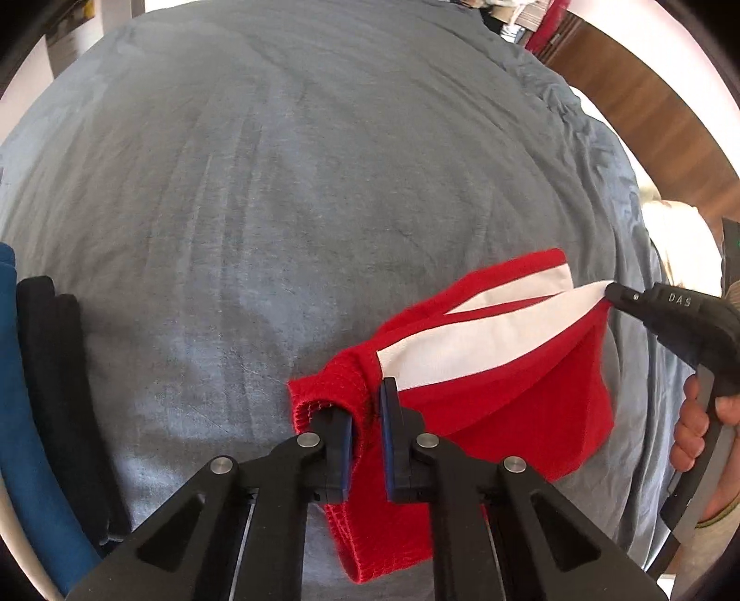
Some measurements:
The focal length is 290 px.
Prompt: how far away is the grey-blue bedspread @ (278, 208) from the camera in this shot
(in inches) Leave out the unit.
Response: 7.4

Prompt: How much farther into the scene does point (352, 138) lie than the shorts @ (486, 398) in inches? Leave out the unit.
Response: 2.9

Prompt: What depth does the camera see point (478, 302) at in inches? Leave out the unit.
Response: 7.8

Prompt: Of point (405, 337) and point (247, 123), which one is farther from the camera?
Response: point (247, 123)

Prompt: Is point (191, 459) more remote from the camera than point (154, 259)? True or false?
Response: false

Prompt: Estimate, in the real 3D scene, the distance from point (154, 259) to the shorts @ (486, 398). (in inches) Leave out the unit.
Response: 9.2

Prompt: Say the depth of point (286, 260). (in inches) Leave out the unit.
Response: 7.1

